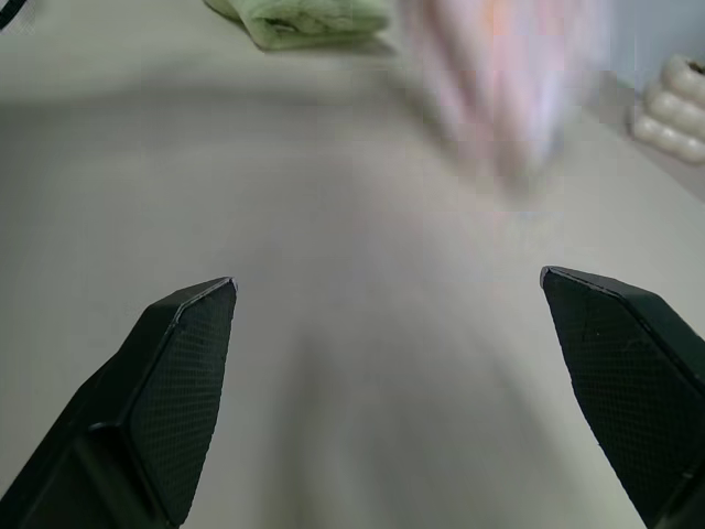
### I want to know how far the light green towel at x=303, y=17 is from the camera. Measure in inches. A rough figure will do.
Around 15 inches.

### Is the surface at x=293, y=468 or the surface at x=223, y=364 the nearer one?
The surface at x=223, y=364.

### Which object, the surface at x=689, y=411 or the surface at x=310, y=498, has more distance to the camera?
The surface at x=310, y=498.

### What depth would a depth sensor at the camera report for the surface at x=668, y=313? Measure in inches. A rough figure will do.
Around 3 inches.

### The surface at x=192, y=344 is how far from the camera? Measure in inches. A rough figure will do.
Around 3 inches.

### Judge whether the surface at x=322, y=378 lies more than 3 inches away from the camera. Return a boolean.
True

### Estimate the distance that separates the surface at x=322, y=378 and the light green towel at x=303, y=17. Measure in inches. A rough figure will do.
Around 13 inches.

